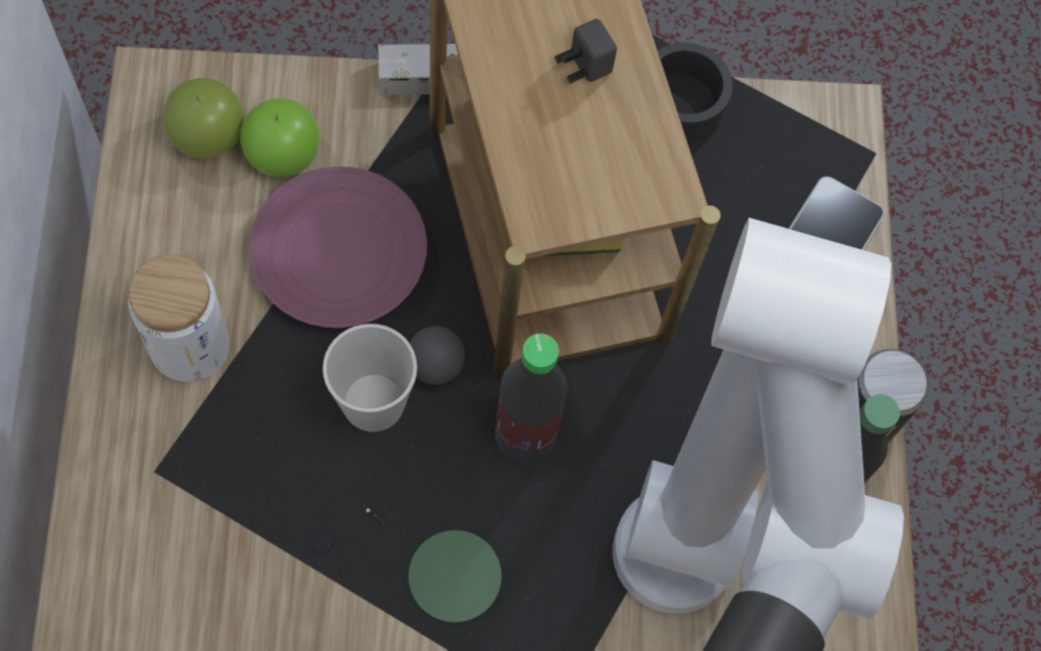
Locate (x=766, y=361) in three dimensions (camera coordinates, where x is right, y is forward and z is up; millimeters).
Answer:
(166, 1070, -24)

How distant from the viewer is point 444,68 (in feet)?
5.020

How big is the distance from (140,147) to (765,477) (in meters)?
0.722

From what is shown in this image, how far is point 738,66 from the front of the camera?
253.0 centimetres

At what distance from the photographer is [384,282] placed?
62.91 inches

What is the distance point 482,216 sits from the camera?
1475 mm

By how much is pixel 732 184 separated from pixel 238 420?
565mm

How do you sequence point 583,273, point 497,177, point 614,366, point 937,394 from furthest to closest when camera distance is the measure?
point 937,394 > point 614,366 > point 583,273 > point 497,177

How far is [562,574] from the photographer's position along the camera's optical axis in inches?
59.26

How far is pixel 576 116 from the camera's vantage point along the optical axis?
4.470ft

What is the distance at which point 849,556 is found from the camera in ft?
3.777

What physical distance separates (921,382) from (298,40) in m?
1.361

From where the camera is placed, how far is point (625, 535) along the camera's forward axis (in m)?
1.486

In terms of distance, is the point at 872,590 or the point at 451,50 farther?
the point at 451,50

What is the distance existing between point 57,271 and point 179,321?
379mm

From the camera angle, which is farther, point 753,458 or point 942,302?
point 942,302

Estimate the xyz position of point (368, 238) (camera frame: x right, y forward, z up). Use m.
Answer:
(-0.155, 1.618, 0.088)
